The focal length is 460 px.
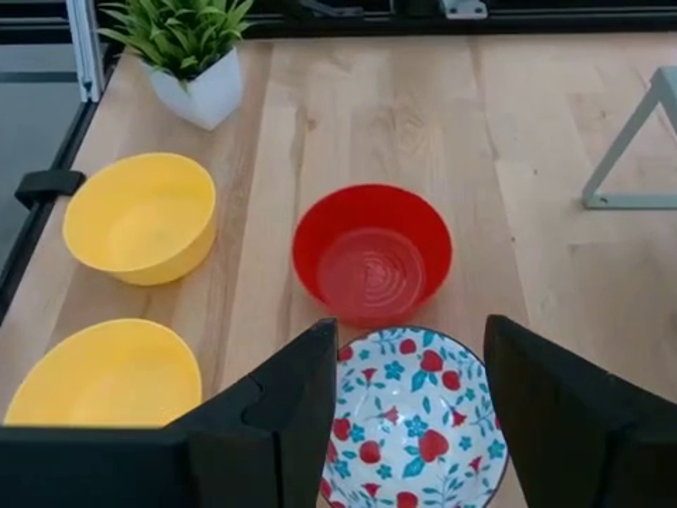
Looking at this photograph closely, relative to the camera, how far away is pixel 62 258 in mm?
406

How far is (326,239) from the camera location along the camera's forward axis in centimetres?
38.1

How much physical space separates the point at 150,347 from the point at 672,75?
0.399 meters

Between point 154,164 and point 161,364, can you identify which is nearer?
point 161,364

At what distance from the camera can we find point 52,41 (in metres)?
0.581

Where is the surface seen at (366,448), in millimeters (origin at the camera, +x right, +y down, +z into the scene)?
(18, 126, 295)

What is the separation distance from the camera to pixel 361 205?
37.9 cm

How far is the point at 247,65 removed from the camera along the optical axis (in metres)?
0.539

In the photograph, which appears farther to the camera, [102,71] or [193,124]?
[102,71]

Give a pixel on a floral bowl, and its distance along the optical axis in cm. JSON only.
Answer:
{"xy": [412, 422], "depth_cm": 30.3}

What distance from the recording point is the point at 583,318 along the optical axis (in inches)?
13.51

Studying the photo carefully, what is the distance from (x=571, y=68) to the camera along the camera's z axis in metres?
0.506

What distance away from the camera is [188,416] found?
0.206 feet

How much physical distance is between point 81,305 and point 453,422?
30.4 centimetres

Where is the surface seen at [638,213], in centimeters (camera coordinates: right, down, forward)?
(26.8, -3.6, 39.3)

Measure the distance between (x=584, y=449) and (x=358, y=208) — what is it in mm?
324

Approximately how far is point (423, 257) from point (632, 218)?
0.641 feet

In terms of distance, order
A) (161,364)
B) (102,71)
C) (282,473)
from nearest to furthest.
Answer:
(282,473)
(161,364)
(102,71)
